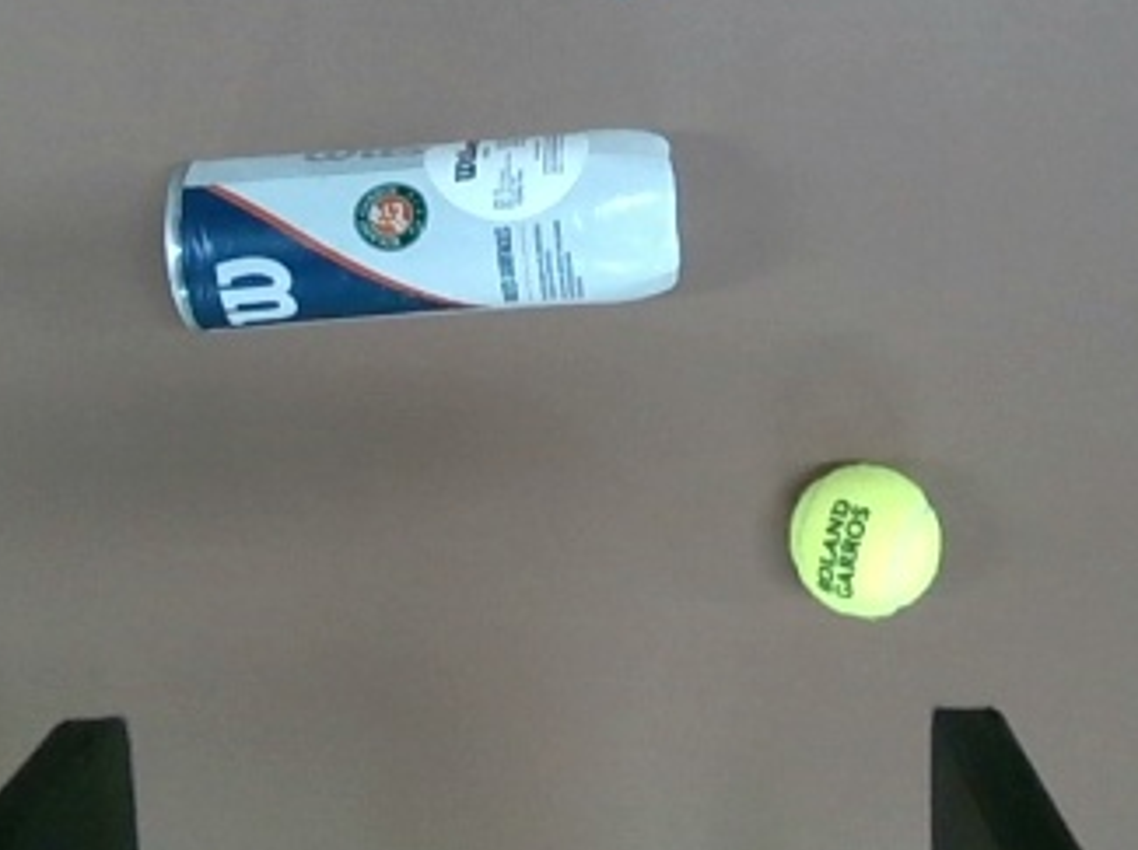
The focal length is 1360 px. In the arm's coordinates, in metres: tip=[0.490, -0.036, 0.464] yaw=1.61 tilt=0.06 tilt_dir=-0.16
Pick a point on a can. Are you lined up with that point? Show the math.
Can: at (533, 218)
Spot straight below the gripper: (599, 218)
Offset right in the image ≈ -0.026 m
Offset up in the image ≈ 0.000 m
Image right, in the arm's axes = (cos(yaw), sin(yaw)) = (cos(1.61), sin(1.61)) = (-0.039, 0.999)
Image up, in the arm's axes = (-sin(yaw), cos(yaw)) = (-0.999, -0.039)
Move = offset right × image right + offset up × image up = -0.026 × (-0.039, 0.999) + 0.000 × (-0.999, -0.039) = (0.001, -0.026) m
Goal = tip + move = (0.490, -0.036) + (0.001, -0.026) = (0.491, -0.062) m
Length of the move = √(0.001² + (-0.026)²) = 0.026 m
Lined up (within 0.02 m)? 0.026 ≥ 0.02, so no
